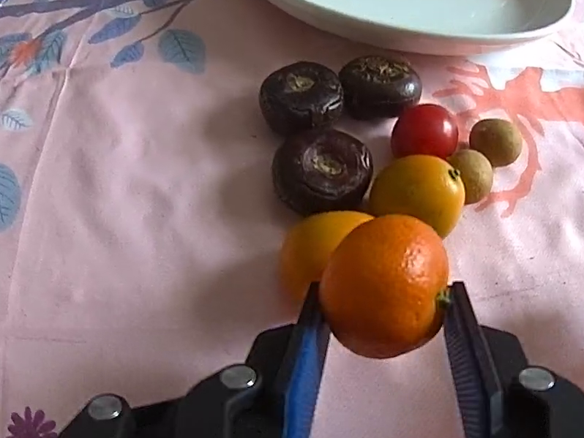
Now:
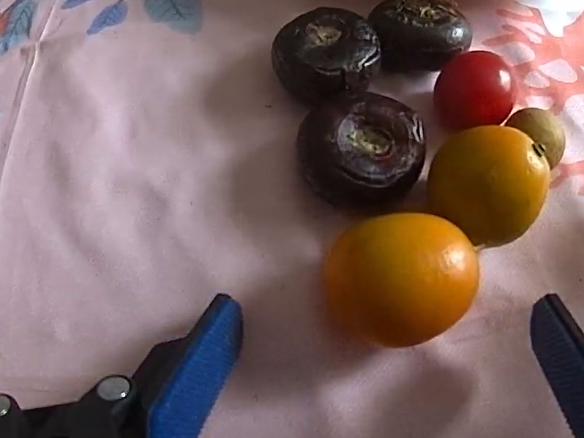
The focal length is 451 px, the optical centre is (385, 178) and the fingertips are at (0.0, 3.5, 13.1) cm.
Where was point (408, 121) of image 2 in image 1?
[358, 151]
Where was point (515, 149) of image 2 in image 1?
[433, 172]
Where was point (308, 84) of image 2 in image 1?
[284, 120]
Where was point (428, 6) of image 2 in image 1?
[386, 65]
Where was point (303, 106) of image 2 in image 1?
[279, 137]
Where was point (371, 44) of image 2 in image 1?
[335, 92]
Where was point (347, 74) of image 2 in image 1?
[314, 114]
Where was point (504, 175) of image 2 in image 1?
[421, 190]
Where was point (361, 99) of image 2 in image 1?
[323, 133]
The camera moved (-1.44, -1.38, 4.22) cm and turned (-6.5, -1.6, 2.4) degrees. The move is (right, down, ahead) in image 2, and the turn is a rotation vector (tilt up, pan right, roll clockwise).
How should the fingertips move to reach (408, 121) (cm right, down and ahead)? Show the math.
Match in image 1: (358, 151)
Lens distortion: small
Corrected for the turn = (358, 151) rotated by (6.5, 1.6, -2.4) degrees = (368, 100)
Shift in x = 368 - 408 = -40 px
Pixels from centre = 368 - 385 = -17 px
Depth = (focal length · move right - pixels from centre · move ahead) / shift = (451 · (-1.44) - (-17) · 4.22) / (-40) = (-649.44 - (-71.74)) / (-40) = -577.7 / (-40) = 14.4 cm
Right of the camera = (x - centre x) · depth / focal length = (408 - 385) · 14.4 / 451 = 0.7 cm
Down from the camera = (y - centre y) · depth / focal length = (121 - 178) · 14.4 / 451 = -1.8 cm
Offset = (right, down, depth) - fingertips = (0.7, -1.8, 14.4) - (0.0, 3.5, 13.1) = (0.7, -5.3, 1.3) cm
Between the fingers? no
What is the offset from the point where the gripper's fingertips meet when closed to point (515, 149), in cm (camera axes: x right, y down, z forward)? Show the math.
Match in image 1: (433, 172)
Lens distortion: small
Corrected for the turn = (433, 172) rotated by (6.5, 1.6, -2.4) degrees = (445, 118)
Shift in x = 445 - 515 = -70 px
Pixels from centre = 445 - 385 = 60 px
Depth = (focal length · move right - pixels from centre · move ahead) / shift = (451 · (-1.44) - 60 · 4.22) / (-70) = (-649.44 - 253.2) / (-70) = -902.64 / (-70) = 12.9 cm
Right of the camera = (x - centre x) · depth / focal length = (515 - 385) · 12.9 / 451 = 3.7 cm
Down from the camera = (y - centre y) · depth / focal length = (149 - 178) · 12.9 / 451 = -0.8 cm
Offset = (right, down, depth) - fingertips = (3.7, -0.8, 12.9) - (0.0, 3.5, 13.1) = (3.7, -4.3, -0.2) cm
Between the fingers? no
